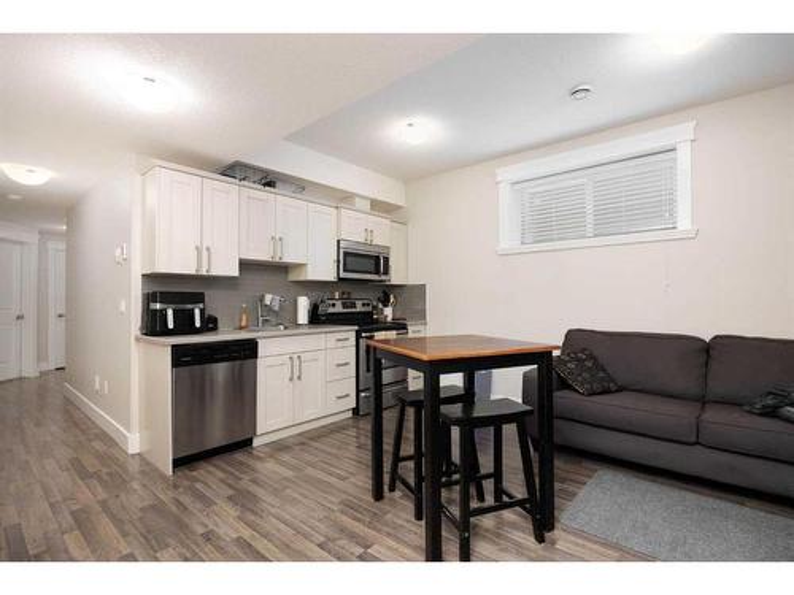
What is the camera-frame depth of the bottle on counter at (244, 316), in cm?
350.3
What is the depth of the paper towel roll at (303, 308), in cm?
387.1
